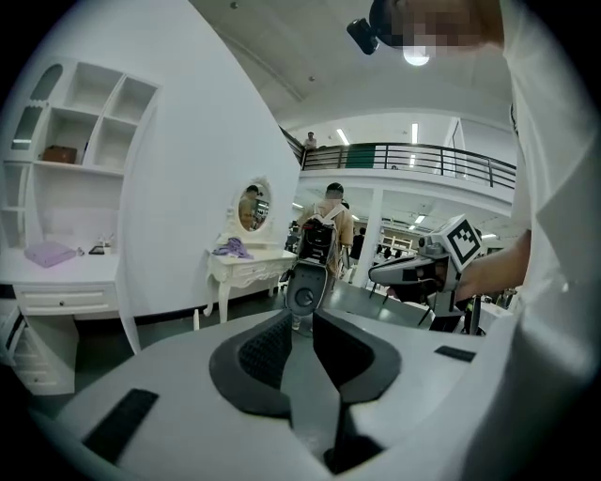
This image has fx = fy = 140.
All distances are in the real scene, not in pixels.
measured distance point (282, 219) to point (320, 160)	10 feet.
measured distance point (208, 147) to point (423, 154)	14 feet.
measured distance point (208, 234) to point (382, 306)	10 feet.
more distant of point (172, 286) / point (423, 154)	Point (423, 154).
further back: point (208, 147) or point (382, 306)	Point (382, 306).
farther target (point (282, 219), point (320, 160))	Point (320, 160).
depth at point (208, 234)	4 feet.
